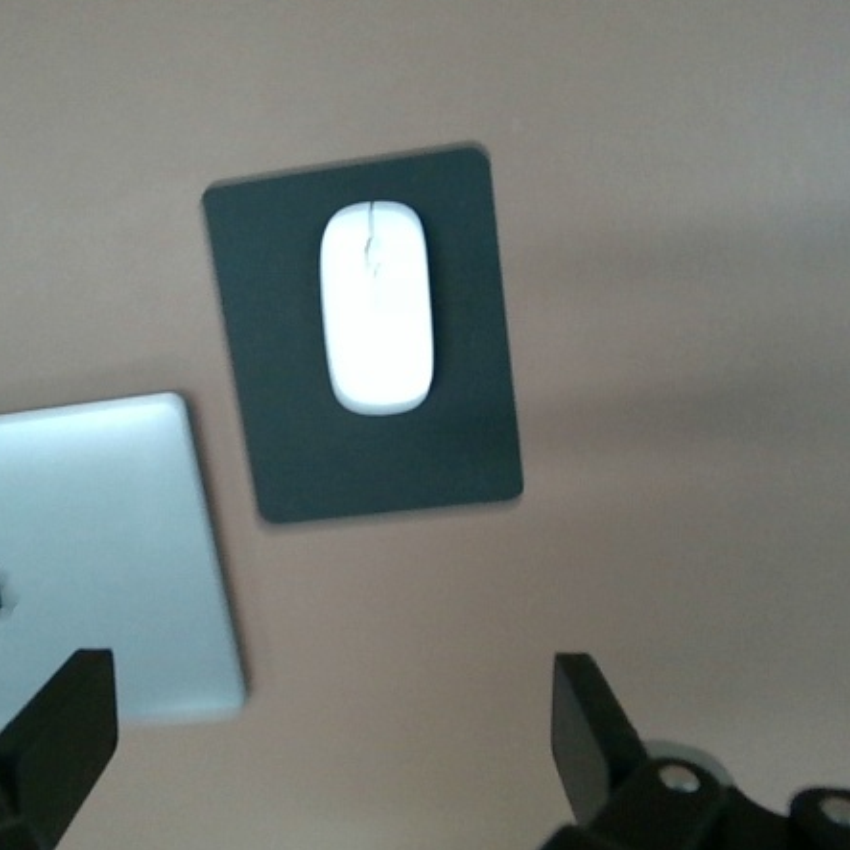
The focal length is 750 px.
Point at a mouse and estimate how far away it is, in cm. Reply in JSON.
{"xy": [371, 252], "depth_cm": 39.9}
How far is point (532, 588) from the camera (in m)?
0.46
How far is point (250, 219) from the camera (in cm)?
42.1
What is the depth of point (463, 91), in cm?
39.9
